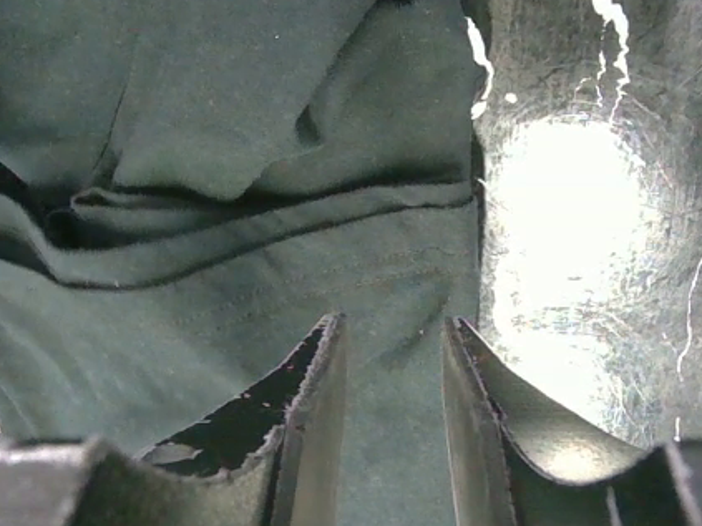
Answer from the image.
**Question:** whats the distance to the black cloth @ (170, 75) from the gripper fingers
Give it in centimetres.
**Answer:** The straight-line distance between the gripper tips and the black cloth is 9.6cm.

